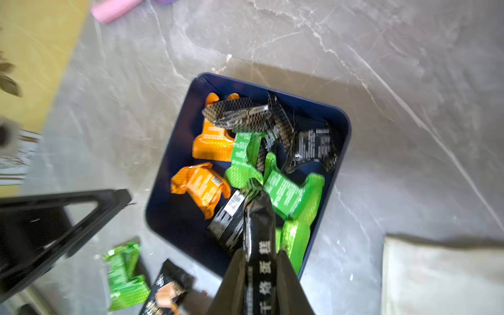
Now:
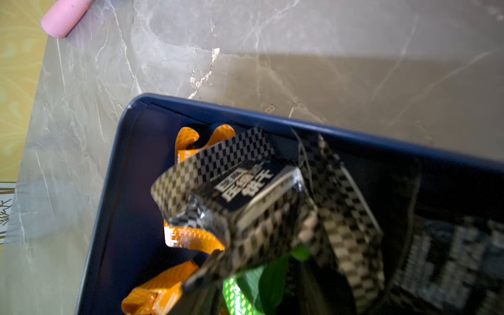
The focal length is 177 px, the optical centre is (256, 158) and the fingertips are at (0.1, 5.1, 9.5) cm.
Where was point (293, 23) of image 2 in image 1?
[271, 50]
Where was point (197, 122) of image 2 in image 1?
[217, 92]
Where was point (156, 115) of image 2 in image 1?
[202, 84]
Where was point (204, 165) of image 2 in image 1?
[226, 106]
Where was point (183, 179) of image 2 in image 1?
[218, 109]
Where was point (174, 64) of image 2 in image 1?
[202, 59]
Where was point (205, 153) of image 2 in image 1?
[227, 102]
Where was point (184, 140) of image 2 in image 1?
[210, 100]
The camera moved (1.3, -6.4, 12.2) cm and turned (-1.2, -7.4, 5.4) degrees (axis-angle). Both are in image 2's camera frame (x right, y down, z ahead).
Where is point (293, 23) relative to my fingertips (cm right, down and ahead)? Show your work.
Match in image 1: (271, 50)
Lens distortion: small, but non-square pixels can throw off triangulation
Estimated depth ≈ 12.2 cm
Right of the camera ≈ 2.5 cm
Down from the camera ≈ -8.7 cm
From the fingertips = (right, down, depth) − fingertips = (2.5, -8.7, 12.2) − (0.1, 5.1, 9.5) = (2.4, -13.8, 2.7) cm
Between the fingers? no
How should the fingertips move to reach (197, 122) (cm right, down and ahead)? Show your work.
Match in image 1: (217, 92)
Lens distortion: small
With the camera's turn undone = (217, 92) rotated by (1.2, 7.4, -5.4) degrees = (234, 92)
Disparity in x = 234 − 197 = 37 px
Pixels from centre = 234 − 256 = -22 px
Depth = (focal length × move right − pixels from centre × move ahead) / disparity = (177 × 1.3 − (-22) × 12.2) / 37 = (230.1 − (-268.4)) / 37 = 498.5 / 37 = 13.5 cm
Right of the camera ≈ -4.6 cm
Down from the camera ≈ -2.5 cm
From the fingertips = (right, down, depth) − fingertips = (-4.6, -2.5, 13.5) − (0.1, 5.1, 9.5) = (-4.7, -7.6, 4.0) cm
Between the fingers? no
